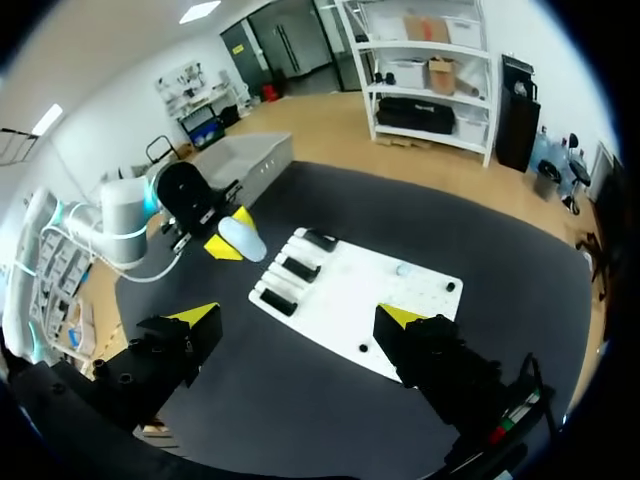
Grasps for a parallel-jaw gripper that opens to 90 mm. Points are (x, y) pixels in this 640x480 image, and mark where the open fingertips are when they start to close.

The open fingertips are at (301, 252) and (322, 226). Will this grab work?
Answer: Yes

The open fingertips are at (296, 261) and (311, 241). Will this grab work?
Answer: No

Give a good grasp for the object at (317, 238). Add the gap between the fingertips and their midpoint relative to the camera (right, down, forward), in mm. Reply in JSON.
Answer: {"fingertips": [[315, 253], [330, 232]], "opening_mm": 47, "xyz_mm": [29, 15, 350]}

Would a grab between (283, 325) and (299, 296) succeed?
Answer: Yes

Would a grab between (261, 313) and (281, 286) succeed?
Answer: Yes

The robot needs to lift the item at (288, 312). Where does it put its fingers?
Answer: [[275, 318], [290, 295]]

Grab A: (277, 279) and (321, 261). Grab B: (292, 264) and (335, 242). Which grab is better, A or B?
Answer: A

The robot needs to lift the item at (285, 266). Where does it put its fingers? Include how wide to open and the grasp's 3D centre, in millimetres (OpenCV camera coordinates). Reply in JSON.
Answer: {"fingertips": [[297, 285], [311, 262]], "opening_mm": 42, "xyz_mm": [-3, 62, 324]}

